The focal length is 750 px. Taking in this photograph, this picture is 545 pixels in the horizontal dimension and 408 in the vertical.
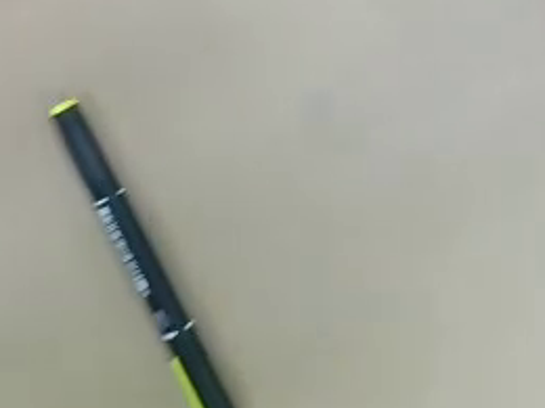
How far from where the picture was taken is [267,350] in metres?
0.27

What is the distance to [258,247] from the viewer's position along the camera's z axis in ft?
0.86

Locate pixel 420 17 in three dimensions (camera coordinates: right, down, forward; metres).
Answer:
(0.052, -0.065, 0.257)

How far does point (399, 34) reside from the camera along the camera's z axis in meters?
0.26

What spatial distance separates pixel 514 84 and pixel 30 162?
0.567ft

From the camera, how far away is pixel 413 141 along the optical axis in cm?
26.4

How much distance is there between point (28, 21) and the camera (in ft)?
0.79

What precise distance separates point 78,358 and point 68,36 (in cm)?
11.4

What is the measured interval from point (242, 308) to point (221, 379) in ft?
0.09

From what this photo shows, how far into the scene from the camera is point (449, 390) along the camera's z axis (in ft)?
0.93

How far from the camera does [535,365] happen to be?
0.939 ft

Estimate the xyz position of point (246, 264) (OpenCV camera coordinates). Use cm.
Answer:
(-0.9, 2.1, 26.3)

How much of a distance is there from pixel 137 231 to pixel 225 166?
3.7cm

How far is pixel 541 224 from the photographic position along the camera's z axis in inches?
10.88

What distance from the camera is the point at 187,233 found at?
25.8 centimetres

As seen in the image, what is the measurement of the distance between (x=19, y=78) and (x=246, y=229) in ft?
0.30

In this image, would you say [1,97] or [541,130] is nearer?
[1,97]

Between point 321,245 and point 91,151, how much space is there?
86mm

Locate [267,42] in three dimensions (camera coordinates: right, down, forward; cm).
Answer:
(-0.1, -5.4, 25.2)
